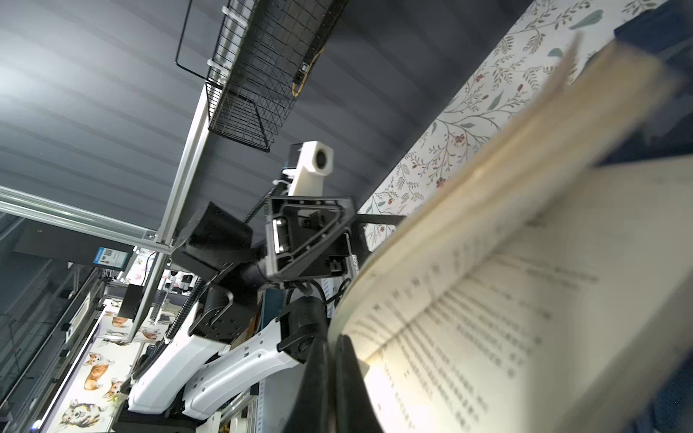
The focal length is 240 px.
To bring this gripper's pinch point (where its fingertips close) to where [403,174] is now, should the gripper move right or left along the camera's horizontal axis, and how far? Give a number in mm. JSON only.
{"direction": "right", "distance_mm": 146}

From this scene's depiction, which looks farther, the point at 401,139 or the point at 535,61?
the point at 401,139

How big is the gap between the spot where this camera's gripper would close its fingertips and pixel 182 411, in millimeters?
450

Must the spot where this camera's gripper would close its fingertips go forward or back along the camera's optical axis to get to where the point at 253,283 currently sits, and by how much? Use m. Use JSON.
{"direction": "forward", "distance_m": 0.188}

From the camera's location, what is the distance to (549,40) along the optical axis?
34.1 cm

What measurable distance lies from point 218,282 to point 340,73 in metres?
0.405

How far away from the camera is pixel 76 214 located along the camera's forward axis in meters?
0.606

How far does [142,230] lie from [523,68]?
892mm

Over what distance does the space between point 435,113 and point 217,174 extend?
1.707 ft

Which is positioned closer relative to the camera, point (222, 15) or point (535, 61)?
point (535, 61)

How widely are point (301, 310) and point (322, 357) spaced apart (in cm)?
33.3

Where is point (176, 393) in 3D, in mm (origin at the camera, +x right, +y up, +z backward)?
(-234, -253, -359)

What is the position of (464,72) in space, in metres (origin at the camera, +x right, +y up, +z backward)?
(0.257, 0.257, -0.483)

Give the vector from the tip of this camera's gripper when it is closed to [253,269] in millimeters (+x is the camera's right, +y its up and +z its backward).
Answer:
(-93, -12, -185)

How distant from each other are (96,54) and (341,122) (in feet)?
1.481

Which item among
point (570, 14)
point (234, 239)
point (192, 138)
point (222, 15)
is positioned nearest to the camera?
point (234, 239)

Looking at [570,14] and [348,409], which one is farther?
[570,14]

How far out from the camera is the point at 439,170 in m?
0.438

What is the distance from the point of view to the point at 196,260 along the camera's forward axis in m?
0.250

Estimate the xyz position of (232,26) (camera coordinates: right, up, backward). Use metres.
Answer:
(-0.167, 0.281, -0.397)

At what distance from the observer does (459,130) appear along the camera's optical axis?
42.9cm

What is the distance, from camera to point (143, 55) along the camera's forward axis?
436mm

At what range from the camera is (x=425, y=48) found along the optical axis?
45.7 centimetres

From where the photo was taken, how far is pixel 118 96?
47.0 cm

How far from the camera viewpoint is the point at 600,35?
0.292 m

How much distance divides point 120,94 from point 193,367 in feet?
1.593

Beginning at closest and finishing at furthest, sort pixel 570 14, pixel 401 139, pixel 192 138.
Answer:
pixel 570 14 → pixel 192 138 → pixel 401 139
